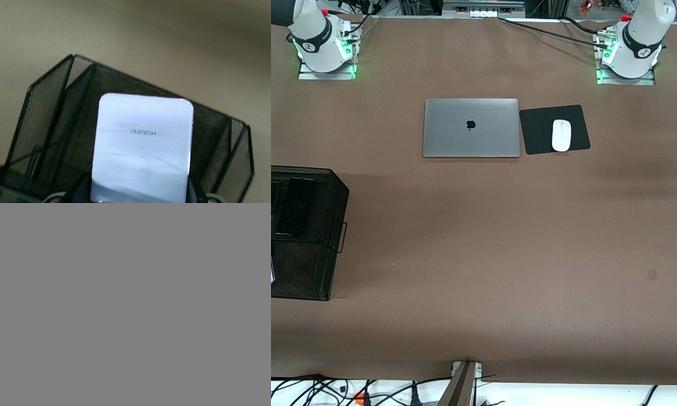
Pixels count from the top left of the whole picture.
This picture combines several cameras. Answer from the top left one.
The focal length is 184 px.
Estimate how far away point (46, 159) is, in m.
0.285
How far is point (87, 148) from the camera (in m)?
0.317
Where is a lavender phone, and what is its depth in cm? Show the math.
Position in the image: (142, 154)
Edges: (94, 147), (190, 155)
Span in the image = sqrt((190 - 94)**2 + (155 - 147)**2) = 96 px
Real span ~ 7.5 cm
Depth = focal length * real span / span in the image = 184 * 7.5 / 96 = 14.4 cm
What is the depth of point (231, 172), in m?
0.229
